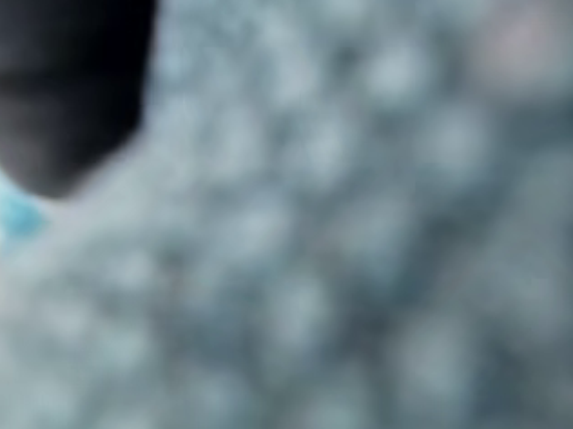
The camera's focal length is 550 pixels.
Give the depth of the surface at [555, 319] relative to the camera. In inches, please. About 2.3in.
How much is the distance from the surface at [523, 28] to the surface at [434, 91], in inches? About 0.5in.
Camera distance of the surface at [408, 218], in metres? About 0.066m.
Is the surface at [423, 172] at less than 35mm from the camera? No.
